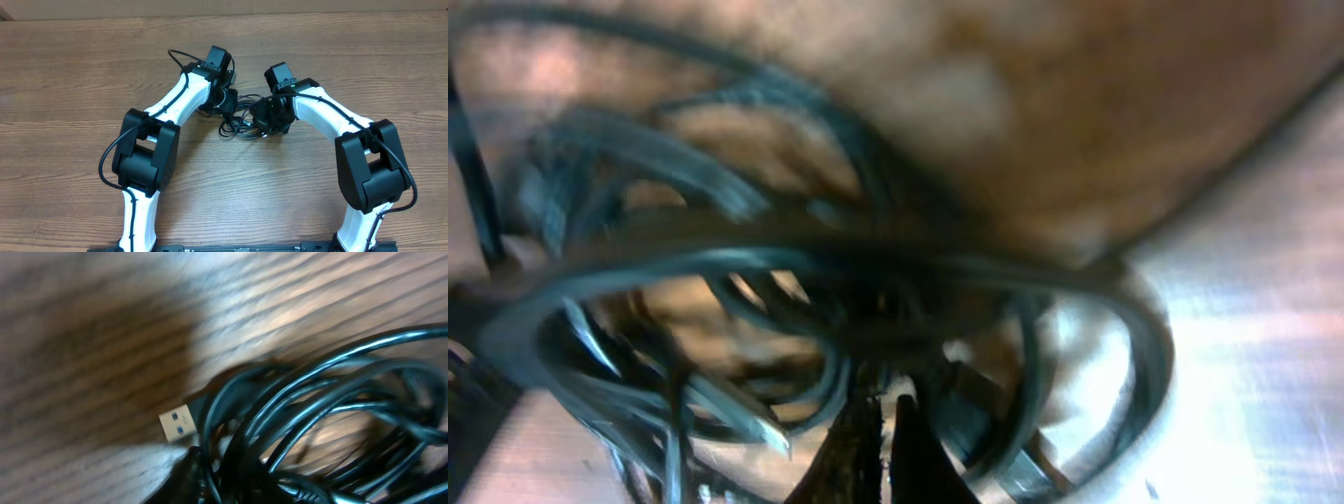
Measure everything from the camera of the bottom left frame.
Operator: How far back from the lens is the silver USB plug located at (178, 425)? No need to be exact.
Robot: approximately 10 centimeters
